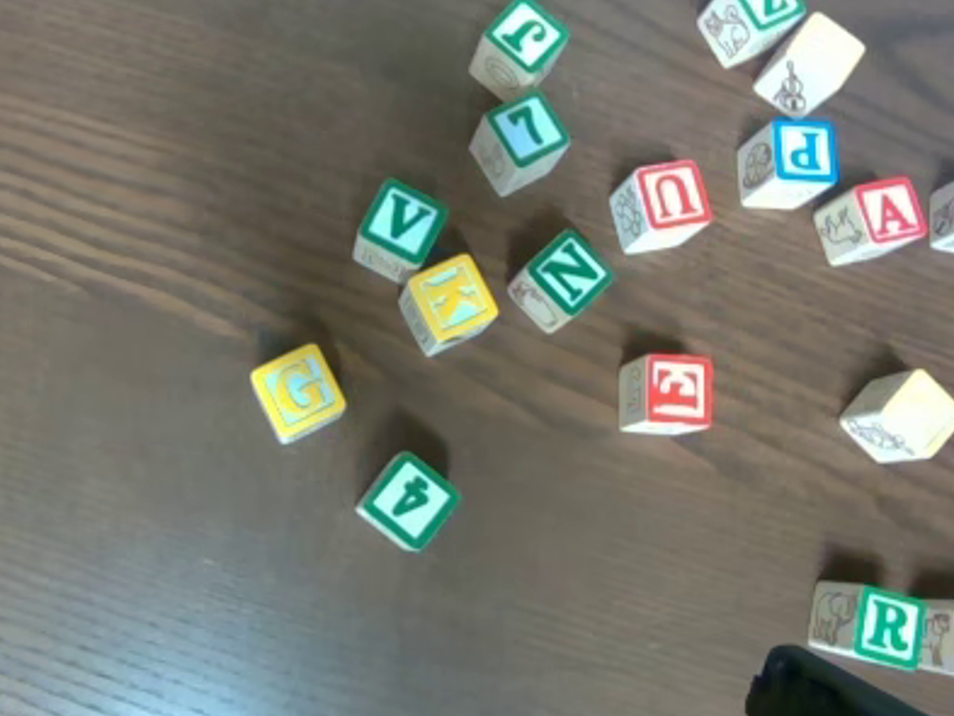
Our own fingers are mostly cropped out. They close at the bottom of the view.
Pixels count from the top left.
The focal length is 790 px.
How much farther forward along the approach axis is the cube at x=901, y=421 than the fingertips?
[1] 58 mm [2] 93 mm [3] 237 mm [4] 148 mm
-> [3]
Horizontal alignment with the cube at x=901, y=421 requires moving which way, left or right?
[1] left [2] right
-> [2]
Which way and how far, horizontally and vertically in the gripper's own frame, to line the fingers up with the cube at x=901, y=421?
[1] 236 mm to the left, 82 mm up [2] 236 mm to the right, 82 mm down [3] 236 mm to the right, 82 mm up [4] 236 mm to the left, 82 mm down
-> [2]
